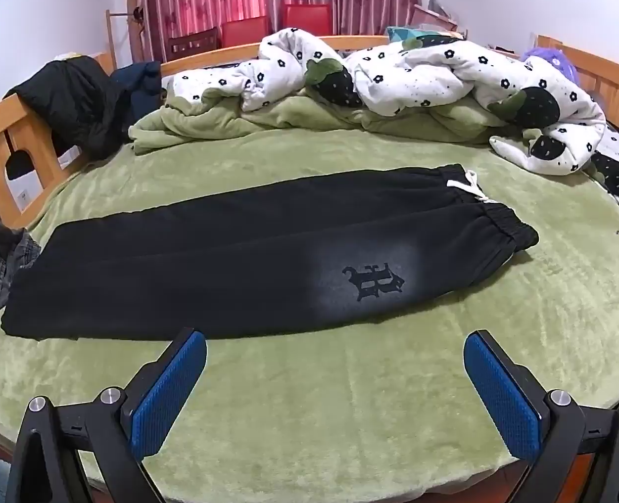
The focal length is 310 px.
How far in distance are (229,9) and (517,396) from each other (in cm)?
263.1

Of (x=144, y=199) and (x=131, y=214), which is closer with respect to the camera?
(x=131, y=214)

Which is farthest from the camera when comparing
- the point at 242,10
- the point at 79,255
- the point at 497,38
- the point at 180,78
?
the point at 242,10

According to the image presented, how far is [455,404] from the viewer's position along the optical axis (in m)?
0.257

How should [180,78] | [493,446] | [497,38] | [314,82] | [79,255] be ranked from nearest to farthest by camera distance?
[493,446], [79,255], [314,82], [180,78], [497,38]

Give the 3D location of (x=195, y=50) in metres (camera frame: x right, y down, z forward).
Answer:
(-0.937, -1.562, 1.898)

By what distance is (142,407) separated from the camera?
0.221 ft

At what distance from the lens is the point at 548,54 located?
76.1 centimetres

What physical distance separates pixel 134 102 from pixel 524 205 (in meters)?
1.275

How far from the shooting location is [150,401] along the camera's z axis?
0.072 meters

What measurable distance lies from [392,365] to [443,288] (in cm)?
11.6

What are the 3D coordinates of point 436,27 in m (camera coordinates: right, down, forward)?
(0.825, -1.522, 1.525)

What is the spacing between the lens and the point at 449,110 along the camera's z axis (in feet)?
2.193

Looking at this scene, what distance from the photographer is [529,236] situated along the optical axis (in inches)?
14.11

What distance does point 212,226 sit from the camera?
51.1cm

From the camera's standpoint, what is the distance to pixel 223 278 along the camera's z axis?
38.8 centimetres

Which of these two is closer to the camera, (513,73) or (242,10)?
(513,73)

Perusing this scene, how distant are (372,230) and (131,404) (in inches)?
15.30

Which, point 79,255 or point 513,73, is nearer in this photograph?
point 79,255

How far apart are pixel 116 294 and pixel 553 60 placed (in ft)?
5.058

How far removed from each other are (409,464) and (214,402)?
20.5 cm

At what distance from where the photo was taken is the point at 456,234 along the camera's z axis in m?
0.399

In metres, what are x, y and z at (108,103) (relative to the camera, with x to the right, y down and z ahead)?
(-0.714, -0.502, 0.797)
